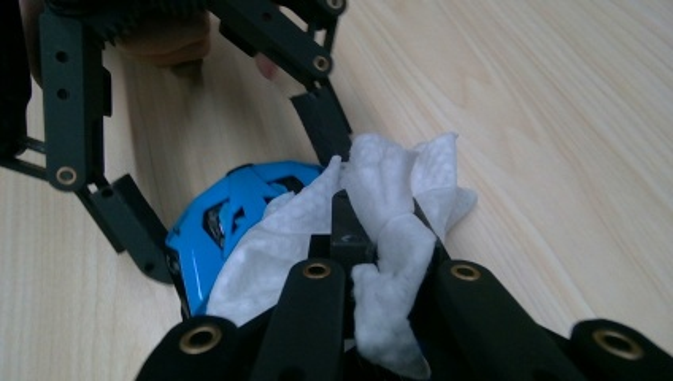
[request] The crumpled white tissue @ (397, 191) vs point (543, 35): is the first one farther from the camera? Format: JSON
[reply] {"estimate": false}
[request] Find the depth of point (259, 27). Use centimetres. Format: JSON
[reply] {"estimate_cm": 11.4}
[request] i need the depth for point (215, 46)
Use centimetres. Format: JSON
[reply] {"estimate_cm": 19.4}
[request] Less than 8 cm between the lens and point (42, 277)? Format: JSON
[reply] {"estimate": false}
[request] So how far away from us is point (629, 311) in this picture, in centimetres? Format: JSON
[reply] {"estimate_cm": 12.8}
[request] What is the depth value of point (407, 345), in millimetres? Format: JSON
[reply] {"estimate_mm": 68}
